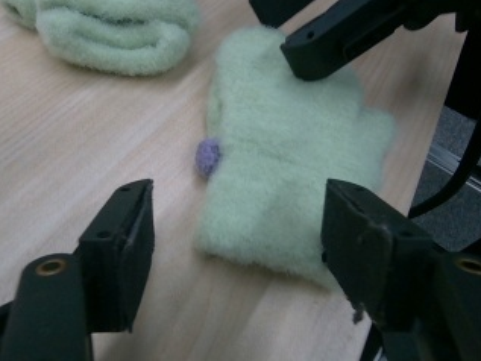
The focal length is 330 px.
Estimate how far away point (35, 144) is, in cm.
12.4
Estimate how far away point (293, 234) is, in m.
0.109
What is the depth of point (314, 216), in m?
0.113
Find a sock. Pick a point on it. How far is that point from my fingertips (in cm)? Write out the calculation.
Where the fingertips would meet: pixel (240, 201), depth ≈ 11.4 cm
Sock: pixel (296, 135), depth ≈ 12.4 cm
Ahead = object depth - fingertip depth = 12.4 - 11.4 = 1.0 cm
Right of the fingertips ≈ 2.2 cm
Down from the fingertips ≈ -2.4 cm
Total distance = √(ahead² + right² + down²) = √(1.0² + 2.2² + (-2.4)²) = 3.4 cm
